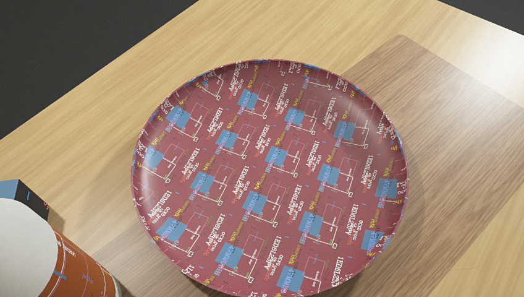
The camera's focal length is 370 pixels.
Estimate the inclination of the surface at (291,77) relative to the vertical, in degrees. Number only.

57

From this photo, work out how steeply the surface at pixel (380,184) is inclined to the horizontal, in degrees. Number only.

24

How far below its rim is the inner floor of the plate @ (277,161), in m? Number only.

0.026

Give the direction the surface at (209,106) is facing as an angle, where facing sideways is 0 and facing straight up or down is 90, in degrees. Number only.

70

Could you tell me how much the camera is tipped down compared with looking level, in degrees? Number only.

57

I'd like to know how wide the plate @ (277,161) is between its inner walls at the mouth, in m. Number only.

0.237

